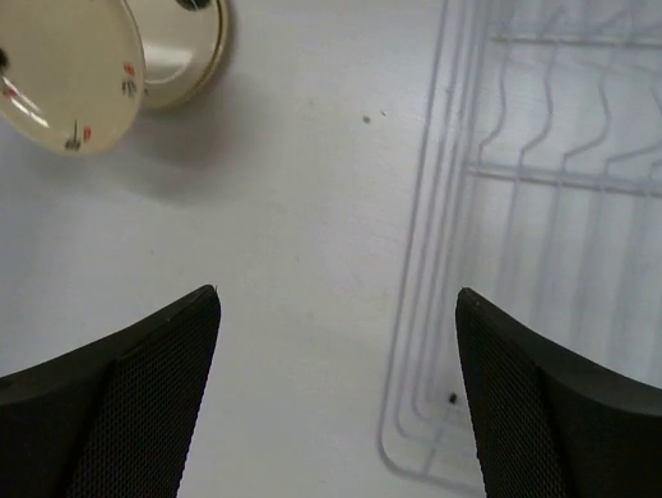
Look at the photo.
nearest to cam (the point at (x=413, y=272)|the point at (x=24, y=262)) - the point at (x=413, y=272)
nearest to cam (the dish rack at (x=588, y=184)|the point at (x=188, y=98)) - the dish rack at (x=588, y=184)
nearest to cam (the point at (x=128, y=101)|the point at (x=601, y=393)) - the point at (x=601, y=393)
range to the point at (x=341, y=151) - 17.5 inches
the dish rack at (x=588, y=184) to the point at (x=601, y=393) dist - 13.7 inches
